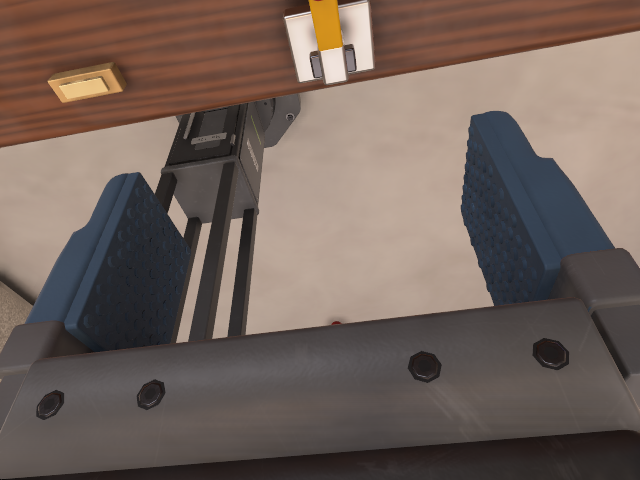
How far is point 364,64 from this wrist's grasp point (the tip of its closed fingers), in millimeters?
255

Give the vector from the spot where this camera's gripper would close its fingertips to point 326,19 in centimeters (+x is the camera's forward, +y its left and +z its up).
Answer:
(14.7, -0.7, 13.3)

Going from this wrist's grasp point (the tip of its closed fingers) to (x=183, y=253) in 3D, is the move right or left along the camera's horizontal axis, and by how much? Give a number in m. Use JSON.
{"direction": "left", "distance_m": 0.044}

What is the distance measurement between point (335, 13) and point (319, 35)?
20 millimetres

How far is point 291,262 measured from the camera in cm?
185.0

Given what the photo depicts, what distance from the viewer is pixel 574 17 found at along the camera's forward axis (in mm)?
349

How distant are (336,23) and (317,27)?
1.3 cm

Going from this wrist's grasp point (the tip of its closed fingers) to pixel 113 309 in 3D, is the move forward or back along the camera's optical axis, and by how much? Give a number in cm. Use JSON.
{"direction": "back", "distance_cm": 3.0}

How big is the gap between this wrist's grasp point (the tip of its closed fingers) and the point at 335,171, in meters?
1.360

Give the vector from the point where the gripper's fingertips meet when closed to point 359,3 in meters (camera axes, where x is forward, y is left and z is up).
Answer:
(0.181, -0.033, 0.163)

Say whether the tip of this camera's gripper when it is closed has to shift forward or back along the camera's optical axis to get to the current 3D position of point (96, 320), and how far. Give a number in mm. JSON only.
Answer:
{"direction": "back", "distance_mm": 36}

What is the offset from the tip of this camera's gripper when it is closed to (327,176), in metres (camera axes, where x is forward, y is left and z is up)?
(1.356, -0.030, 0.213)

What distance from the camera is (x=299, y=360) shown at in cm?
6.6

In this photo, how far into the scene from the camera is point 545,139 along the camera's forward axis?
1.395m

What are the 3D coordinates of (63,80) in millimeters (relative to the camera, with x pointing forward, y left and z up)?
(362, 224, 139)

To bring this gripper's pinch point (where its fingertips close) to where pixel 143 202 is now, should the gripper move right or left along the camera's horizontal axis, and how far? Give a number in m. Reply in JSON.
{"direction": "left", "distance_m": 0.049}

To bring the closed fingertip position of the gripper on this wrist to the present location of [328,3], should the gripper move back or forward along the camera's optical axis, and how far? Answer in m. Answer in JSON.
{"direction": "forward", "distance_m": 0.136}

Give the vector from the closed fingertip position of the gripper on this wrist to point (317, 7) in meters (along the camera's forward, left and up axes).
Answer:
(0.138, -0.001, 0.136)

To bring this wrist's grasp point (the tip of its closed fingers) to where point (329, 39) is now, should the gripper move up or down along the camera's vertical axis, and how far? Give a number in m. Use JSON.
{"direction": "up", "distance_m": 0.126}

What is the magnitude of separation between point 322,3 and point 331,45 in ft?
0.111
